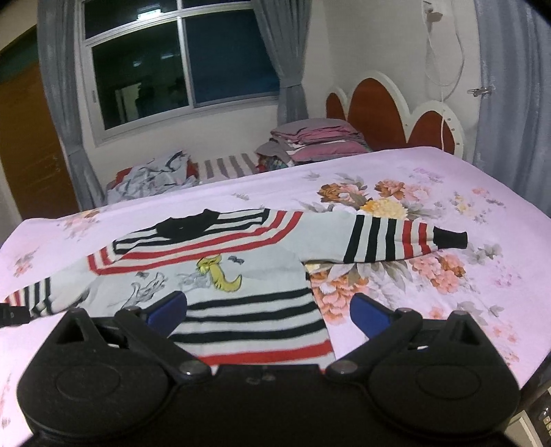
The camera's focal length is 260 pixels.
Q1. hey which is further back, the point at [297, 57] or the point at [274, 354]
A1. the point at [297, 57]

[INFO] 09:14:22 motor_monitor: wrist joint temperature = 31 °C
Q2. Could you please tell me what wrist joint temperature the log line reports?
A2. The log line reports a wrist joint temperature of 31 °C.

Q3. Is the point at [348, 301] more in the foreground than the scalloped headboard located at [389, 113]?
A3. yes

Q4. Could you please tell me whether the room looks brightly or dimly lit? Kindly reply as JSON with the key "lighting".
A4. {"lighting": "bright"}

Q5. the depth at the point at [146, 144] in meters?
A5. 1.82 meters

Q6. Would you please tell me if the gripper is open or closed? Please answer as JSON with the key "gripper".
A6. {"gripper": "open"}

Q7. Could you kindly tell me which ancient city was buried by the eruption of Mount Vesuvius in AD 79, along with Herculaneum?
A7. Pompeii was buried along with Herculaneum when Mount Vesuvius erupted in AD 79.

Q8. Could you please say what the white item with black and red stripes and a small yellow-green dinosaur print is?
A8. A long-sleeved striped shirt

